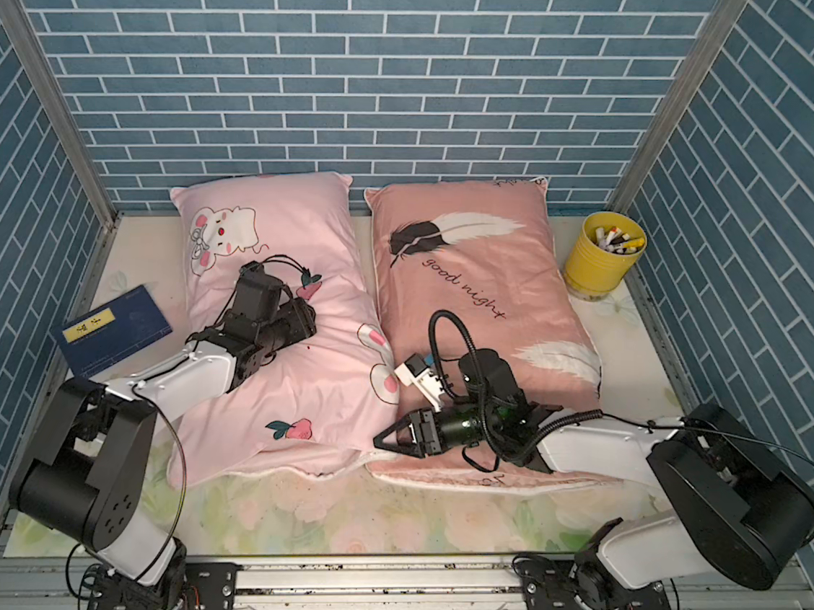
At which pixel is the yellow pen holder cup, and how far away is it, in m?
(605, 249), 0.994 m
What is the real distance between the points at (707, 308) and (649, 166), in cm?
33.5
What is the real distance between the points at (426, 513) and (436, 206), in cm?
62.4
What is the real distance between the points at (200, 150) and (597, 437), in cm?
91.4
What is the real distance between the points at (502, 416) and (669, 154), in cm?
72.0
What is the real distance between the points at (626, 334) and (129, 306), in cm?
98.5
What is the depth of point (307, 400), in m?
0.831
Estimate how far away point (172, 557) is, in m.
0.651
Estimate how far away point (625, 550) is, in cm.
60.4
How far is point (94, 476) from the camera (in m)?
0.453
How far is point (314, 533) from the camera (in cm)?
80.6
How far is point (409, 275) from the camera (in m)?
1.037
